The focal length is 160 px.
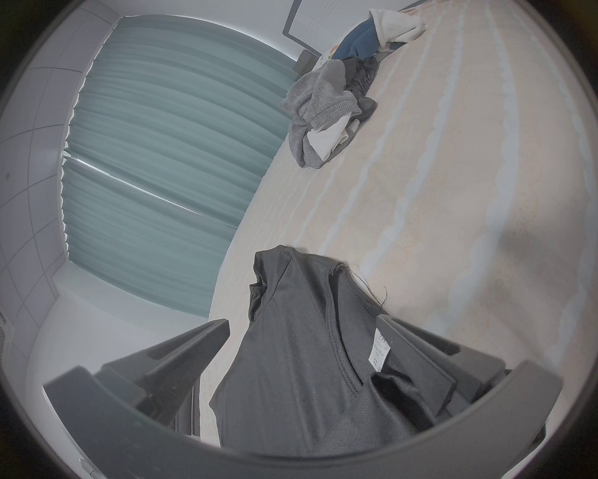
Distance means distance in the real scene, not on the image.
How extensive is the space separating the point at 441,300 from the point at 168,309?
9.878ft

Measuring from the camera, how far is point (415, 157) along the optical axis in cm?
13.3

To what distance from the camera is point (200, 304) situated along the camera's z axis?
6.825 feet

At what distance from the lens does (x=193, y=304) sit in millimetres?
2045

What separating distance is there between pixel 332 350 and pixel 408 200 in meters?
0.160

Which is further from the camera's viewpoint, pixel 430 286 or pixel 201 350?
pixel 430 286

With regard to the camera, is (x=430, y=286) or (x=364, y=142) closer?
(x=430, y=286)

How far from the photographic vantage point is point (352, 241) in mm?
175

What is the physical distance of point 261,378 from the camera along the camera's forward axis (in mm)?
210

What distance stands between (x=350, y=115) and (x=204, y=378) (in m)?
1.164

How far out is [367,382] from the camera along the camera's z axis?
0.316 ft

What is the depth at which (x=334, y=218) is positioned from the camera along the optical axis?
218mm

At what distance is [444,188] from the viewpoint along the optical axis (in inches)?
4.01

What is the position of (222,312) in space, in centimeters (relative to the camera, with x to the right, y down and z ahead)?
(-35.1, 33.5, 66.6)

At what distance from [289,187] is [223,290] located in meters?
0.735

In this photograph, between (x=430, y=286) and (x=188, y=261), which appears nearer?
(x=430, y=286)

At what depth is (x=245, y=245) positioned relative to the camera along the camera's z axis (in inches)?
27.74

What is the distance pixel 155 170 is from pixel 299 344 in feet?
6.038

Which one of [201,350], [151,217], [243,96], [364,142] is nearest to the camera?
[201,350]

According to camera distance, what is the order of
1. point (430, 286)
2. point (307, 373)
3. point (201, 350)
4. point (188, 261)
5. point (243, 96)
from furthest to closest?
point (188, 261) > point (243, 96) > point (307, 373) > point (430, 286) > point (201, 350)

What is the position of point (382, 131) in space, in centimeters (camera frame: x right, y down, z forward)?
(12.0, -15.3, 18.7)

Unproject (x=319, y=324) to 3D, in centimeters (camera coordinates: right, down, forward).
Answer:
(2.3, 9.2, 16.3)

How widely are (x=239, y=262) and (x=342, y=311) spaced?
0.626m
